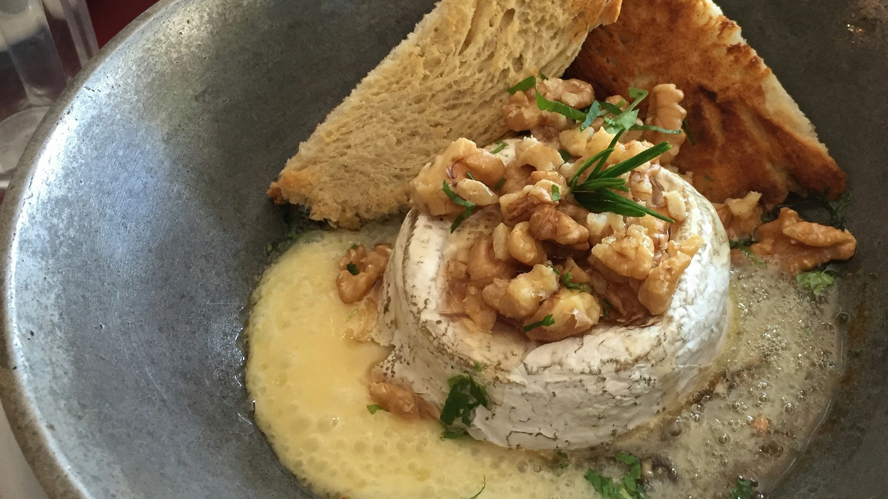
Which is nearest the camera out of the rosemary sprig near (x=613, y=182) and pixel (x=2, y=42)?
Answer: Closer: the rosemary sprig near (x=613, y=182)
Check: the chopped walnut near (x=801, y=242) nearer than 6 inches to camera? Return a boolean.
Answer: False
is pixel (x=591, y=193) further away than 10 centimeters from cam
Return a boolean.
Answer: True
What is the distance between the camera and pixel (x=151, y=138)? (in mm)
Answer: 281 millimeters or so.
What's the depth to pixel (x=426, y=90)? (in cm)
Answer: That's 30.2 centimeters.
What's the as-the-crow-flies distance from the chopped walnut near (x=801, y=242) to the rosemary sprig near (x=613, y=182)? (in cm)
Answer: Roughly 5.7 centimeters in a straight line.
